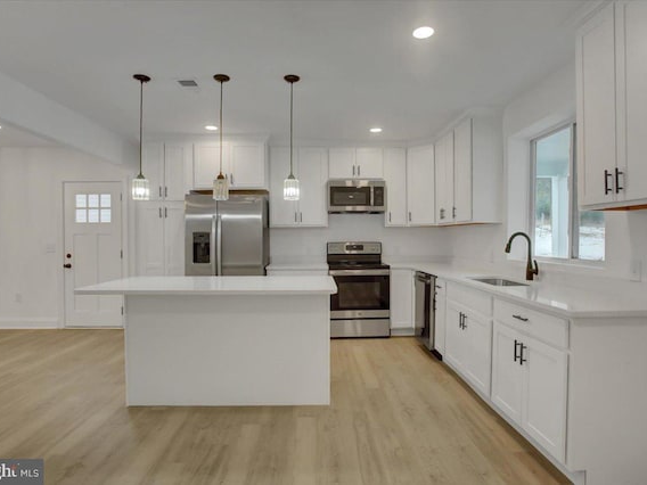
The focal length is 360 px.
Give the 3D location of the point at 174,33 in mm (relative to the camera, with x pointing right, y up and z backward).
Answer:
(-905, 1275, -2210)

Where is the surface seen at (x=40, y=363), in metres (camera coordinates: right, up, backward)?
(-2.78, -1.19, -3.59)

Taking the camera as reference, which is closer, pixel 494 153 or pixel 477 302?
pixel 477 302

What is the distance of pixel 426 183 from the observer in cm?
446

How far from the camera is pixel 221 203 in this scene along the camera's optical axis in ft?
13.5

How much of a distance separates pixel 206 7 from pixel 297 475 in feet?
8.39

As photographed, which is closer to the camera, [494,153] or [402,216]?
[494,153]

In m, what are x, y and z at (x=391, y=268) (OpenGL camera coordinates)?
(0.82, -0.31, -4.34)

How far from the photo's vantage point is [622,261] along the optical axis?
2.16 meters

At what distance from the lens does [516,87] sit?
2960 mm

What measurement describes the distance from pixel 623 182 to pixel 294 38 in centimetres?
200

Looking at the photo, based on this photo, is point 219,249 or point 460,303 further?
point 219,249

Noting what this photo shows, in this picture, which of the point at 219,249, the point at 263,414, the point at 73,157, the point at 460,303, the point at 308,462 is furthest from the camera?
the point at 73,157

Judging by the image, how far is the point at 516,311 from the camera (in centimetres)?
218

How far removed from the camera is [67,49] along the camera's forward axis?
240cm

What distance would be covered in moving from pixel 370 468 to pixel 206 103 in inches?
124

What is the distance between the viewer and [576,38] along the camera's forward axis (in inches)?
80.3

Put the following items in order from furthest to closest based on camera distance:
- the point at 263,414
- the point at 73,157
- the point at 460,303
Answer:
1. the point at 73,157
2. the point at 460,303
3. the point at 263,414

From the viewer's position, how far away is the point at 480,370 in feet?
8.75

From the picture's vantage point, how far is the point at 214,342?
2.68 meters

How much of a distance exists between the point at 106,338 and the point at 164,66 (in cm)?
340

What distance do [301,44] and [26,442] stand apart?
3.00m

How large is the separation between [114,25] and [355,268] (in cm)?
321
